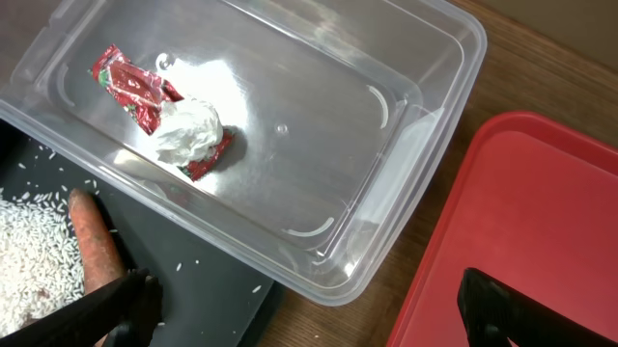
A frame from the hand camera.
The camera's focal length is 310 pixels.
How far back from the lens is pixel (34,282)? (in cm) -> The estimated depth of pixel (34,282) from the camera is 24.7 centimeters.
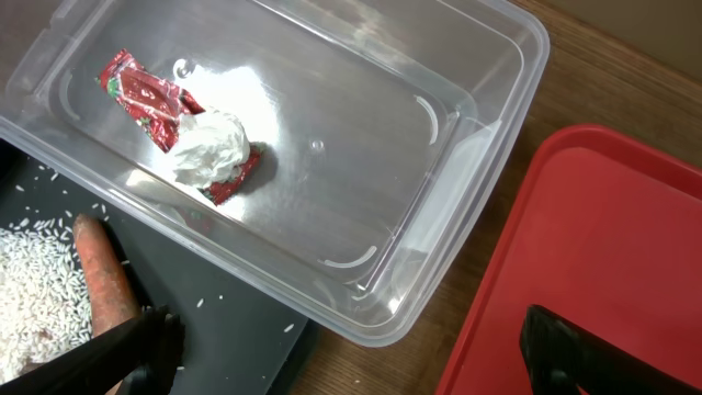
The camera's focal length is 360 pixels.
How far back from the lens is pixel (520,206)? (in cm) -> The estimated depth of pixel (520,206) from the camera is 26.0 centimeters.
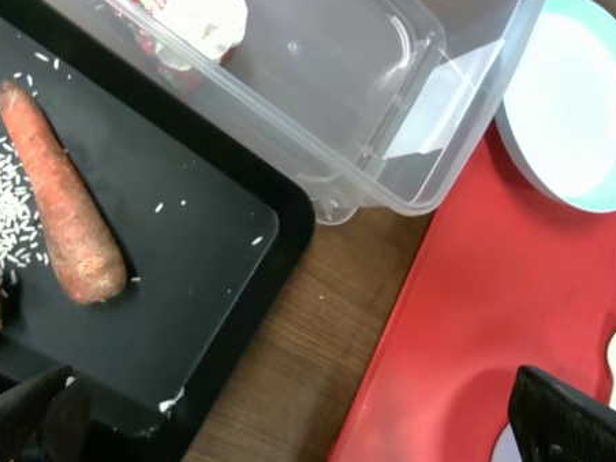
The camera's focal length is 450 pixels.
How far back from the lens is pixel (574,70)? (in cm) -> The estimated depth of pixel (574,70) from the camera is 39.1 centimeters.
